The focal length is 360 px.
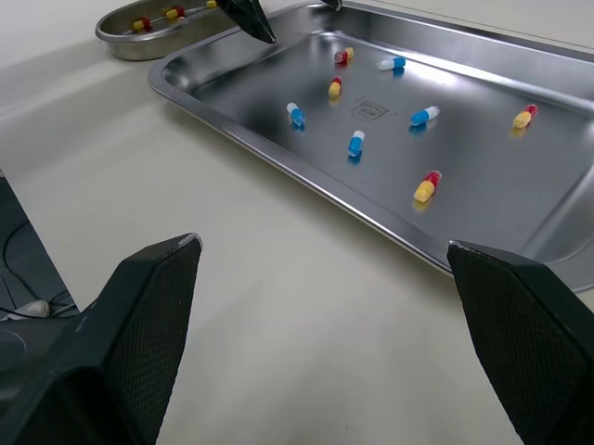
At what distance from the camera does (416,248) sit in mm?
144

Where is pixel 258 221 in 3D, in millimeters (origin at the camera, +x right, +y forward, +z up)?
(-21, 192, 1)

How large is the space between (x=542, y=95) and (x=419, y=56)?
102 millimetres

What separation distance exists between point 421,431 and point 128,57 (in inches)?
15.47

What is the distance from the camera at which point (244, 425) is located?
124 mm

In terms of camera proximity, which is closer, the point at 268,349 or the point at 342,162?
the point at 268,349

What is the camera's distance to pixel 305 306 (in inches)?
6.13

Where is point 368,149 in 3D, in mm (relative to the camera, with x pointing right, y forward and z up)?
(44, 226, 46)

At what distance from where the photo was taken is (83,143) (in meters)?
0.262

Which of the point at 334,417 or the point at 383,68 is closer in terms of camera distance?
the point at 334,417

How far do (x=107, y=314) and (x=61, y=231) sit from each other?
17.1cm

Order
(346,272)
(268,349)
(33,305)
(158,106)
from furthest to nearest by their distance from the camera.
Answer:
(33,305) → (158,106) → (346,272) → (268,349)

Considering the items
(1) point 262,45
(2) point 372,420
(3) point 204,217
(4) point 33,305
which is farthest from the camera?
(4) point 33,305

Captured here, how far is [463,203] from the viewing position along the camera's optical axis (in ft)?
0.620

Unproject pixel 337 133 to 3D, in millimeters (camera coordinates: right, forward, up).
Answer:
(26, 241, 60)

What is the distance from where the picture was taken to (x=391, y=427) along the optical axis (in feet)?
0.390

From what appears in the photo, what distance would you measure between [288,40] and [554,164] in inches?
9.83

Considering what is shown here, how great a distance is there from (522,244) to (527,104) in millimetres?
132

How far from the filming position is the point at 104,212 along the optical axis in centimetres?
20.9

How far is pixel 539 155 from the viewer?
0.210 meters

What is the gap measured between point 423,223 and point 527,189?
0.064 meters

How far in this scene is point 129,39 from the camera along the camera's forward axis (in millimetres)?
338

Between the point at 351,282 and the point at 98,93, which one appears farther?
the point at 98,93
